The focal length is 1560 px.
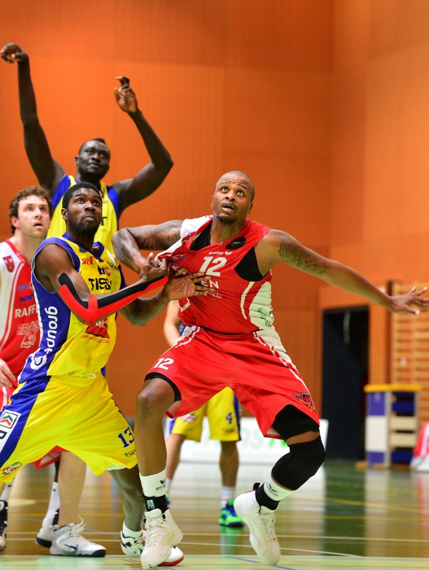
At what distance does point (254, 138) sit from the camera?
30.7m

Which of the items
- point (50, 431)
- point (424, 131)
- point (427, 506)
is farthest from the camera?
point (424, 131)

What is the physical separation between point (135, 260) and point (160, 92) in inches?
867

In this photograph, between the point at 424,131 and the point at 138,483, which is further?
the point at 424,131

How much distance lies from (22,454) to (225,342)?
1.23m

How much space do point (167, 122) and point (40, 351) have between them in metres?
22.1

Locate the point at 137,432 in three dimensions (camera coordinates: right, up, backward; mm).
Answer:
(-361, -688, -7297)

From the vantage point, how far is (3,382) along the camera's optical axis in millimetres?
8164

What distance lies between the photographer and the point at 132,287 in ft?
23.8

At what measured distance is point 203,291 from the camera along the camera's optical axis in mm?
7859

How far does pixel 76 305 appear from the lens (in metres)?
7.12

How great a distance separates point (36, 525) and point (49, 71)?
62.2 feet

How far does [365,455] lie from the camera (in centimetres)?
3027

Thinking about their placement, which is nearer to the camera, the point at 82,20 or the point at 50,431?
the point at 50,431

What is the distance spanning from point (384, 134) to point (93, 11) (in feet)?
19.2

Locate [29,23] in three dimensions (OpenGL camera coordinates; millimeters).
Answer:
(-3368, 4760, -28391)

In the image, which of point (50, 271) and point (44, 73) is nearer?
point (50, 271)

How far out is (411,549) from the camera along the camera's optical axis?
9078 millimetres

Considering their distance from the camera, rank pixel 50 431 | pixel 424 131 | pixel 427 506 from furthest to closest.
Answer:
1. pixel 424 131
2. pixel 427 506
3. pixel 50 431

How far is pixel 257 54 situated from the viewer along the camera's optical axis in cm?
3070

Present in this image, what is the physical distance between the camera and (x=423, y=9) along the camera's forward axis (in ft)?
89.8

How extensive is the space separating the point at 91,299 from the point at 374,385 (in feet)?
62.4

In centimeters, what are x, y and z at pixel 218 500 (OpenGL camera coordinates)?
(3, -204, -1480)
